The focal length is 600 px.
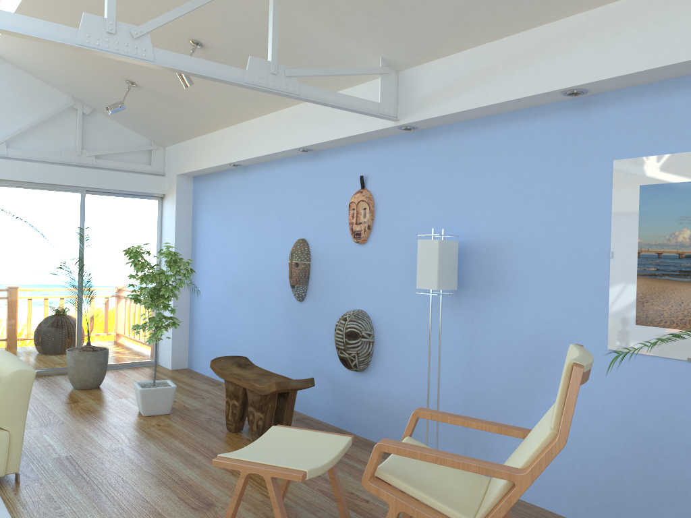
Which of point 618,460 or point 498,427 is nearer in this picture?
point 498,427

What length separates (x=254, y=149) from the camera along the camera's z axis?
5376 mm

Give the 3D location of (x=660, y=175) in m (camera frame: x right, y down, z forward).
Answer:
(1.47, -0.39, 2.78)

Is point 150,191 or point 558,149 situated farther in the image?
point 150,191

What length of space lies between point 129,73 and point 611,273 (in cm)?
435

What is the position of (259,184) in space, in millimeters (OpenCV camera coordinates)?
(-817, -708, 5683)

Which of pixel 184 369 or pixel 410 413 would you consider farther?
pixel 184 369

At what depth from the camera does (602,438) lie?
299 centimetres

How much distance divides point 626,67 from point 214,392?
4457mm

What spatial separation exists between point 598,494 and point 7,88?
628 centimetres

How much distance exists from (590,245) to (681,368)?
716 mm

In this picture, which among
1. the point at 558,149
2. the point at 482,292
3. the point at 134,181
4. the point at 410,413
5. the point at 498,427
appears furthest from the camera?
the point at 134,181

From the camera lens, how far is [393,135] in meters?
4.23

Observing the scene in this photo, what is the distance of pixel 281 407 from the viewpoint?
424cm

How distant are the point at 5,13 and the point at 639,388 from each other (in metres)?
3.28

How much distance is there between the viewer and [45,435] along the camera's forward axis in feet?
14.0

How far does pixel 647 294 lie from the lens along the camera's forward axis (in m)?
2.82

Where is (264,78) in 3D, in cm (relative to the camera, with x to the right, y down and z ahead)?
(-45, -99, 328)

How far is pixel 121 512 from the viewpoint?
3031 mm

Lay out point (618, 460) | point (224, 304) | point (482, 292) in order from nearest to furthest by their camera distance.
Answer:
1. point (618, 460)
2. point (482, 292)
3. point (224, 304)

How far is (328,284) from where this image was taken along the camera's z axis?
480 centimetres

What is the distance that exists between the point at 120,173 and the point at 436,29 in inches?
175

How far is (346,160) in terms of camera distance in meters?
4.65
